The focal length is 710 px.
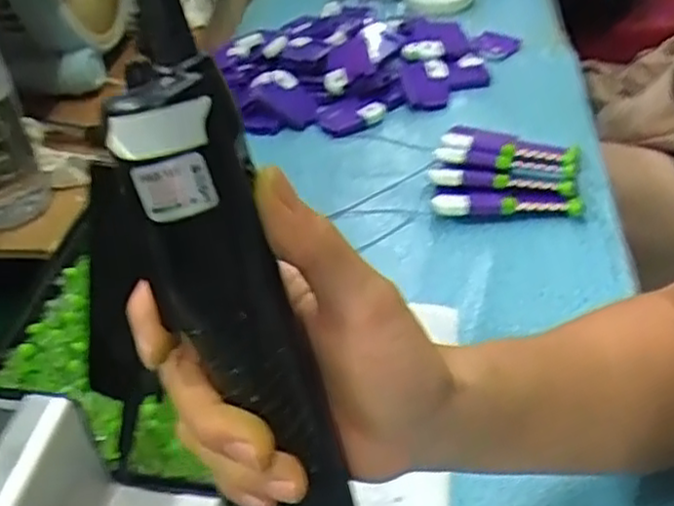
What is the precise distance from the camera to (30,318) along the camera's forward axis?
495 mm

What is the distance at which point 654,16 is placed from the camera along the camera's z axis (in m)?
1.88

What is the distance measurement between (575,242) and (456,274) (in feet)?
0.35

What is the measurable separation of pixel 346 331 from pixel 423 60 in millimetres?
682

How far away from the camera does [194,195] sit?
0.20 meters

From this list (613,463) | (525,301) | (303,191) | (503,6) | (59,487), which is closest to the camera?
(59,487)

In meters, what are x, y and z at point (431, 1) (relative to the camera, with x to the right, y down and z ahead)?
(0.144, -0.388, 1.132)

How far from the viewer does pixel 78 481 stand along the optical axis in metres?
0.31

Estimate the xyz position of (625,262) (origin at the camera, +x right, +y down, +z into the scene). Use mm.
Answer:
(226, 8, 583)

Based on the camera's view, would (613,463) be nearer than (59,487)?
No

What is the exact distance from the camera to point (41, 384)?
45.0 cm

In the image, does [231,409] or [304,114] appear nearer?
[231,409]

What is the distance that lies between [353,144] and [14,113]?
34.4 cm

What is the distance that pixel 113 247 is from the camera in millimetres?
565

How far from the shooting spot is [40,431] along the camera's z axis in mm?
287

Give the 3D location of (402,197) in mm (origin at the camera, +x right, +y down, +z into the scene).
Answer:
(59, -51, 660)

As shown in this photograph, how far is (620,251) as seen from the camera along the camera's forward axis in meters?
0.59

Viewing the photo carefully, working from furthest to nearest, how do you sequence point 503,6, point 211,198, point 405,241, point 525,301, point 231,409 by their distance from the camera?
1. point 503,6
2. point 405,241
3. point 525,301
4. point 231,409
5. point 211,198

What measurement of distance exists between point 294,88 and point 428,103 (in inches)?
6.01

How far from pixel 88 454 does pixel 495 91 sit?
0.67 metres

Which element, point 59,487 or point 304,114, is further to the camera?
point 304,114

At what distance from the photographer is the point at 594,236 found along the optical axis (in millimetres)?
608

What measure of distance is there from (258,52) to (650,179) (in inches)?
19.74
